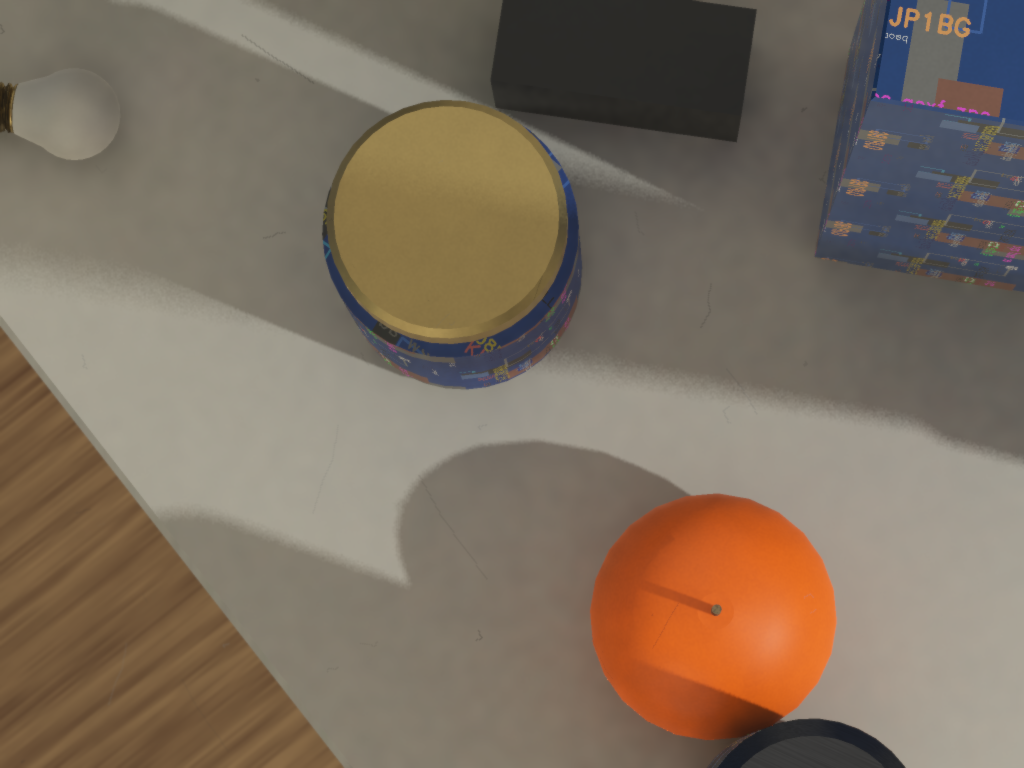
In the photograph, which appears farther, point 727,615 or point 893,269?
point 893,269

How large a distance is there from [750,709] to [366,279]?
14.9cm

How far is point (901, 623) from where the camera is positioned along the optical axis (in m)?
0.937

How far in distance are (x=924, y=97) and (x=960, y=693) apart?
0.827ft

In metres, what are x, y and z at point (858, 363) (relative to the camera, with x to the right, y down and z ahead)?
(0.094, -0.006, 0.945)

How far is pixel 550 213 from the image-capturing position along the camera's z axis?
0.855 m

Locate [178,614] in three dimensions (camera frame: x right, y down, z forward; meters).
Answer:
(-0.168, 0.116, 1.748)

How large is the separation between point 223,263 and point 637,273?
0.113m

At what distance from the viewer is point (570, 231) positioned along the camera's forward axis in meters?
0.872

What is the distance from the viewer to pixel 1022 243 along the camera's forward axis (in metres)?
0.869

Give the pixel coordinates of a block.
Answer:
(626, 63)

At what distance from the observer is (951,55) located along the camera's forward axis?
73.0 cm

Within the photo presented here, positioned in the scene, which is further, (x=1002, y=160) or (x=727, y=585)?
(x=727, y=585)

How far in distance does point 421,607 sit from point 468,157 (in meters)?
0.144

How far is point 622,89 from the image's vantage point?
917 millimetres

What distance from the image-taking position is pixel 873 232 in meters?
0.891

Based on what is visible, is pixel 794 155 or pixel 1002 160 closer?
pixel 1002 160

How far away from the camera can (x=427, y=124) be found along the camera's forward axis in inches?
33.79
